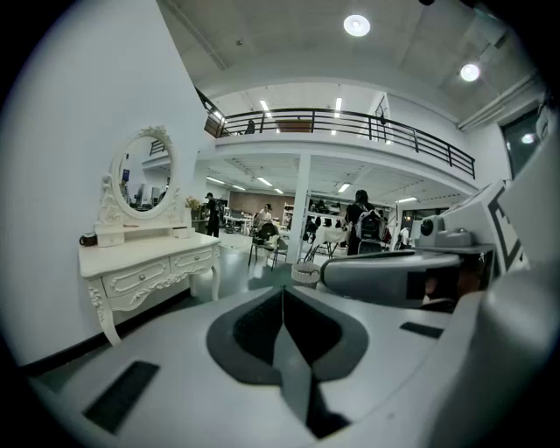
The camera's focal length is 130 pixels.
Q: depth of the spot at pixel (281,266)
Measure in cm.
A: 265.7 cm
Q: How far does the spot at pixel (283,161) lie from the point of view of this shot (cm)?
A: 370.6 cm
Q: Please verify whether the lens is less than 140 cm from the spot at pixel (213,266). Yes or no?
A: Yes
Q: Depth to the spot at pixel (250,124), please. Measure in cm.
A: 302.0 cm
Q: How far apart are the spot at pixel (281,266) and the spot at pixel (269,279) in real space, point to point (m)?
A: 0.668 m
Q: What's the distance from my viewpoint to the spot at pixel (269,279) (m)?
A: 2.020 m
